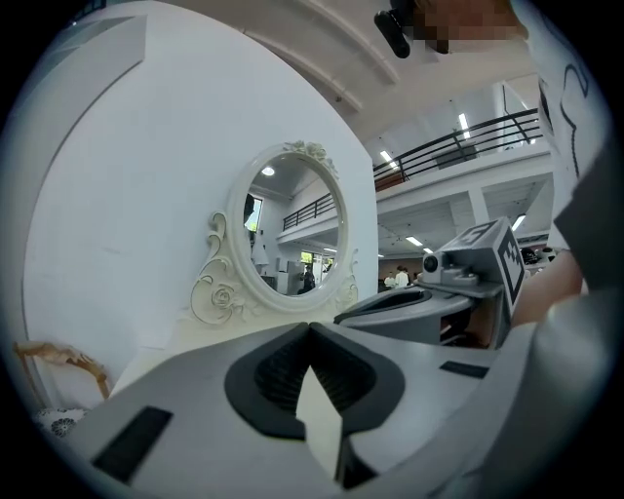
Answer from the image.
[request] From where this photo was taken, how far away is the point at column 266, row 297?
1) 0.418 meters
2) 0.279 meters
[reply] 1
[request] nearer the camera? the point at column 238, row 277 or the point at column 387, row 211
1) the point at column 387, row 211
2) the point at column 238, row 277
[reply] 2
[request] what depth is the point at column 188, row 165 at
1) 0.351 meters
2) 0.525 meters
[reply] 1
[request] Less than 0.21 meters from the camera: is that where the point at column 188, row 330 is?
1) No
2) Yes
[reply] 1
[request] When you look at this picture and think about how far things are from the camera, which would you say is nearer, the point at column 395, row 270 or the point at column 239, row 286?
1) the point at column 239, row 286
2) the point at column 395, row 270
[reply] 1
[request] Taking depth into account, what's the distance between the point at column 387, row 211 and the point at column 239, row 286?
1) 1.813 meters
2) 1.029 meters
3) 3.195 meters
4) 0.584 meters
[reply] 3
